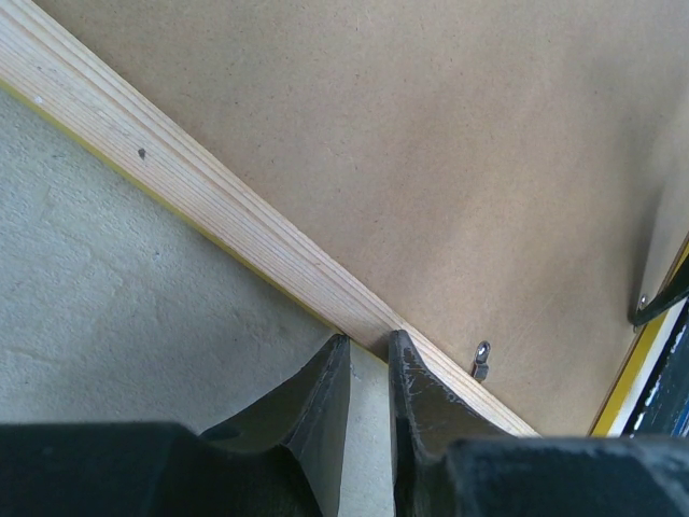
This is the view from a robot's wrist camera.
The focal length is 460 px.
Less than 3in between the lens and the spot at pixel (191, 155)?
No.

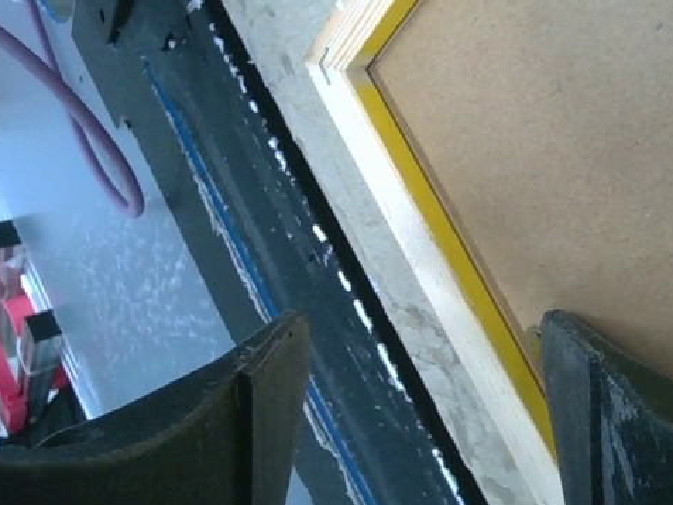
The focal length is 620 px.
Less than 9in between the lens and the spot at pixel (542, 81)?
Yes.

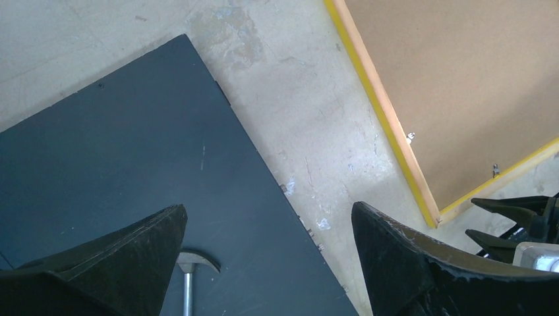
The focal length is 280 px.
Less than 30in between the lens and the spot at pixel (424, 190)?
Yes.

